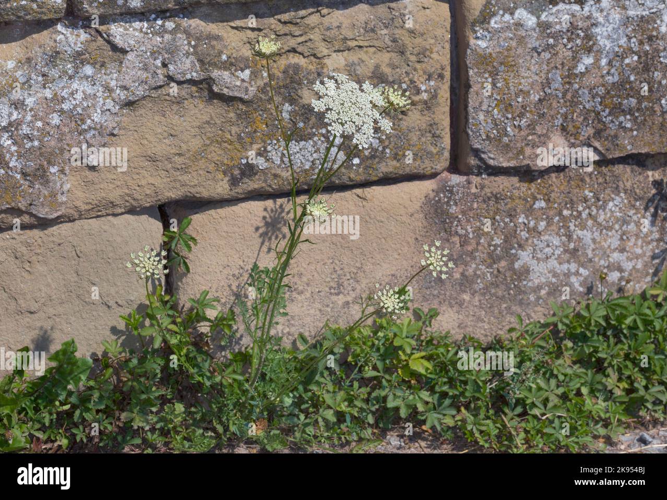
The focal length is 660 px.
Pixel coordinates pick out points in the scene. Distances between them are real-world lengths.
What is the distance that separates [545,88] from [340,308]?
140 cm

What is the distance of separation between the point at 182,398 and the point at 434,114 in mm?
1749

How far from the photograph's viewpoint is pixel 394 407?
3024 mm

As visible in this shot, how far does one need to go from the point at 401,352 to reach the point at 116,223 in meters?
1.41

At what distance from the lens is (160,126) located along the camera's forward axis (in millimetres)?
2779

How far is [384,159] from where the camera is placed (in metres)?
3.00

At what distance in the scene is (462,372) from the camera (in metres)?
3.06

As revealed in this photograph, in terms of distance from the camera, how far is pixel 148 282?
3036mm

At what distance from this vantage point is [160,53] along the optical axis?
2681 millimetres

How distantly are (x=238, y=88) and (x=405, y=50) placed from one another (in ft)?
2.50

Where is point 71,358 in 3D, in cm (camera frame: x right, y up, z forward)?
(-110, -45, 275)

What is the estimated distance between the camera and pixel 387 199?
3.10m

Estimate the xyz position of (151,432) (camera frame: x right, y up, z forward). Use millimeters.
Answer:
(-804, -808, 2905)

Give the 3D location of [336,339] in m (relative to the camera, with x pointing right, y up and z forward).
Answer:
(0.01, -0.41, 2.97)

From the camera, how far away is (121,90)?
2688 mm

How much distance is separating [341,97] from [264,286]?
3.00 ft

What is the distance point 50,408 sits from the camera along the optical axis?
281 cm

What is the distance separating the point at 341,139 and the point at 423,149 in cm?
40
